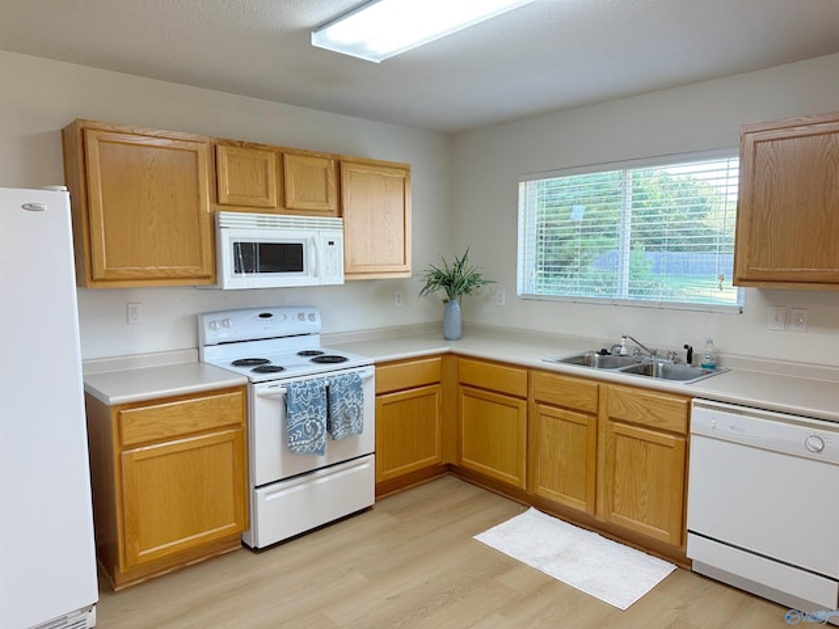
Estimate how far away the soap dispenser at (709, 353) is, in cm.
300.0
